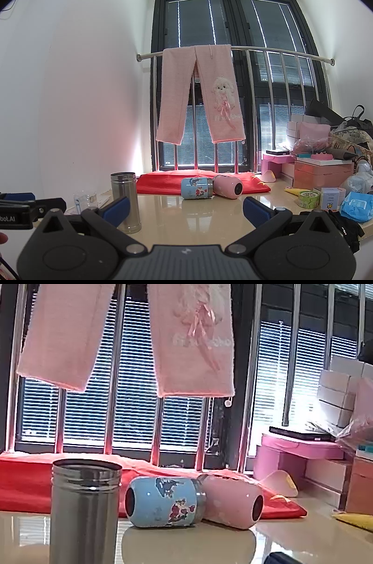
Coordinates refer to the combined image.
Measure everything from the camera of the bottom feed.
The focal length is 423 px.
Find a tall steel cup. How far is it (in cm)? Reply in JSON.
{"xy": [84, 541], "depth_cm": 36.8}
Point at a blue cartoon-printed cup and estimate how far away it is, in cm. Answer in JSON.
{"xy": [164, 502], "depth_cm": 66.2}
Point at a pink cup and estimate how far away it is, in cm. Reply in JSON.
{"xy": [231, 502], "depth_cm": 69.9}
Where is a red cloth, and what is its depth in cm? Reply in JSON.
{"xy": [19, 488], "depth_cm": 80.9}
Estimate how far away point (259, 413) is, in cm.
130.0
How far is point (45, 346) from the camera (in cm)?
99.5
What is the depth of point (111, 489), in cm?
37.3
